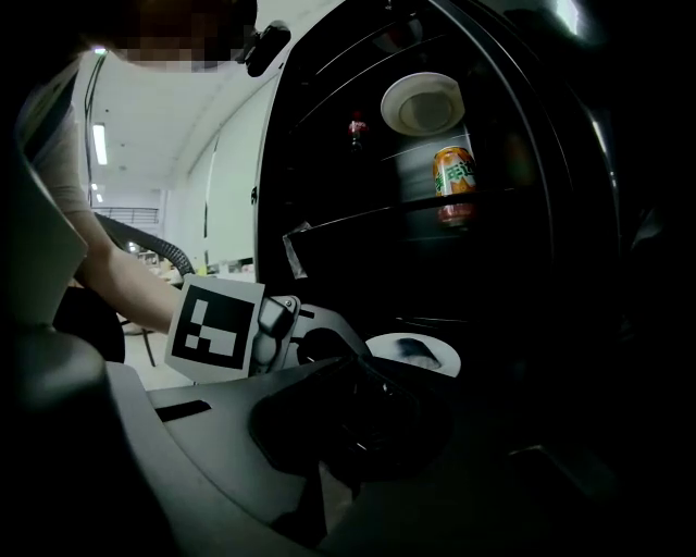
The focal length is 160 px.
Q: Pixel (298, 360) vs the fridge at (325, 141): is the first one farther from the camera?
a) No
b) Yes
A: a) No
Q: I want the one farther from the camera, pixel (472, 162) or pixel (265, 362).
a) pixel (472, 162)
b) pixel (265, 362)
A: a) pixel (472, 162)
Q: Depth to pixel (215, 267), please.
a) 128.7 in
b) 59.7 in
A: b) 59.7 in
Q: How far are pixel (298, 360) and the fridge at (325, 141) from each other?
a) 16.0 in
b) 30.8 in
c) 59.5 in
A: a) 16.0 in
Q: How far does the camera sit from pixel (220, 249)?
a) 55.7 in
b) 12.0 in
c) 25.9 in
A: a) 55.7 in
Q: the depth at pixel (455, 157)?
a) 12.8 in
b) 6.5 in
A: b) 6.5 in
